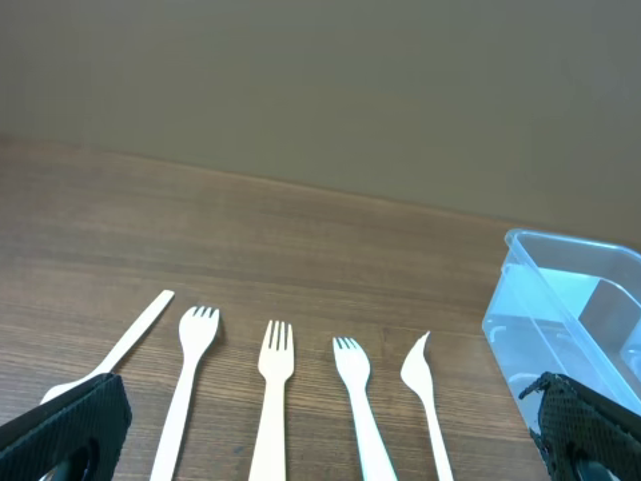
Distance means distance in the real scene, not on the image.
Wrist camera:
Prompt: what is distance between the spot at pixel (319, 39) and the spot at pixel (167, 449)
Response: ~462mm

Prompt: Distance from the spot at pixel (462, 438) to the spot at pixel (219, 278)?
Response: ~243mm

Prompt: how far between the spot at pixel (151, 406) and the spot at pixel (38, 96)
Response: ~490mm

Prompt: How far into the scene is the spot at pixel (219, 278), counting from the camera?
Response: ~404mm

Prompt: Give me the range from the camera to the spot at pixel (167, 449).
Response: ~254mm

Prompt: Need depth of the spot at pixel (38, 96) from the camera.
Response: ~573mm

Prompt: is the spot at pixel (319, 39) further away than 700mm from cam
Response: nope

